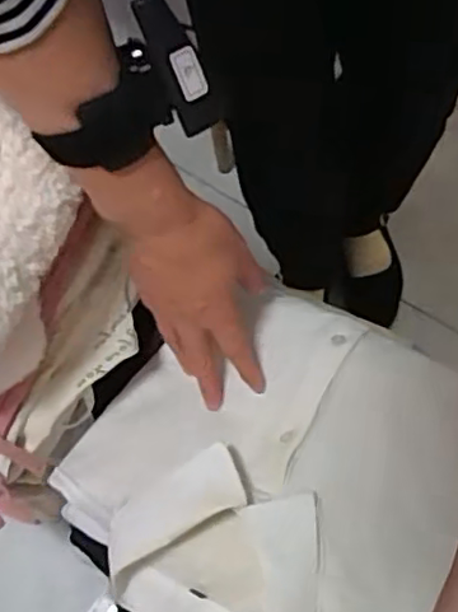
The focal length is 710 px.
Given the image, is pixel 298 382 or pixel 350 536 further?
pixel 298 382

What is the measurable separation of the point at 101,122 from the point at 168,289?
4.26 inches

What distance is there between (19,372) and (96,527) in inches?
5.22

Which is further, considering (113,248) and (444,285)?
(444,285)

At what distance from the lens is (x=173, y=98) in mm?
424

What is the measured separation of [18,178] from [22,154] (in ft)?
0.04

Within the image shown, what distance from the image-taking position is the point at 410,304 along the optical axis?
1073 mm

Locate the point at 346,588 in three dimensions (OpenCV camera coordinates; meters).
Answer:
(0.080, 0.194, 0.460)

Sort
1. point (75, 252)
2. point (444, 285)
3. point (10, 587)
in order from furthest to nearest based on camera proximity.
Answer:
point (444, 285) > point (10, 587) > point (75, 252)

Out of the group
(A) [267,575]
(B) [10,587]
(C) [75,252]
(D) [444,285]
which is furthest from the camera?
(D) [444,285]

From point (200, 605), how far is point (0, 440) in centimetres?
18.3

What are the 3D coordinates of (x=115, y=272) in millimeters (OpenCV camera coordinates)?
(-82, -21, 547)

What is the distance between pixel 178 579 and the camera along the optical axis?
502 mm

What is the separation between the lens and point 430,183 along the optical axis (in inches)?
43.76

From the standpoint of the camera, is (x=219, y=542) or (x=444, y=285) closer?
(x=219, y=542)

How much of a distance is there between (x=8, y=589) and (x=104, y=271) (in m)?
0.33

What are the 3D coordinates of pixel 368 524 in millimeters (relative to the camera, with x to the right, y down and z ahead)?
(98, 154, 478)

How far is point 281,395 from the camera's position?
1.784 feet

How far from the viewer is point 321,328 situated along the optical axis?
54.8cm

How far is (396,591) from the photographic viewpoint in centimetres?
45.7

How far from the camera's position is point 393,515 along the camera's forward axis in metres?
0.48

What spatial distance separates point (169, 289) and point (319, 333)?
0.434 feet

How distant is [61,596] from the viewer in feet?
2.10
